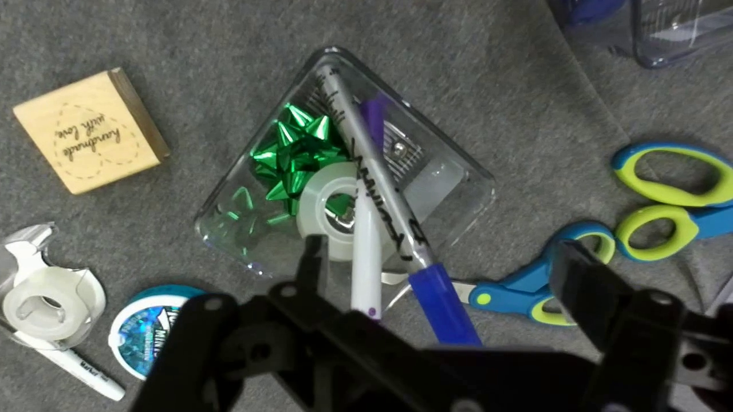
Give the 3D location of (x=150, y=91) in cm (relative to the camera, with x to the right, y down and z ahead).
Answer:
(-11.9, -6.5, 23.2)

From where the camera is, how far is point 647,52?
17.0cm

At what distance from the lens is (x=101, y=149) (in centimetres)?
21.9

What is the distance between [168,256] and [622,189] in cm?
30.3

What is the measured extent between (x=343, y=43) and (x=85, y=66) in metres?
0.138

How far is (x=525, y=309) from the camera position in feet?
0.996

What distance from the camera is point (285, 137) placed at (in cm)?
22.5

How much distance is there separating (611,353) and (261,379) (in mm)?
292

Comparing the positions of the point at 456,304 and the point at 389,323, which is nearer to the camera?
the point at 456,304

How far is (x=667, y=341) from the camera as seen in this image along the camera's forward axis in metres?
0.091

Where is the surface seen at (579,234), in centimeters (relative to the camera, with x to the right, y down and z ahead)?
(14.1, 1.7, 27.9)

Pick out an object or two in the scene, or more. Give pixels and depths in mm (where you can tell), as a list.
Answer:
- blue cap (441, 302): 183 mm
- translucent tape roll (312, 200): 223 mm
- clear plastic container (405, 108)
- small tape dispenser (51, 302): 263 mm
- green foil bow (301, 151): 227 mm
- teal tin (144, 334): 275 mm

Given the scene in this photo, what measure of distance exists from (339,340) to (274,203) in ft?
0.618

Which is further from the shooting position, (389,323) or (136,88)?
(389,323)

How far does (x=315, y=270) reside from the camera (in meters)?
0.129

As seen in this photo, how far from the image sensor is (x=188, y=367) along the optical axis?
0.085m

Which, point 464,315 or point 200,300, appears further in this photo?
point 464,315

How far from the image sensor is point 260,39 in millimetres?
227
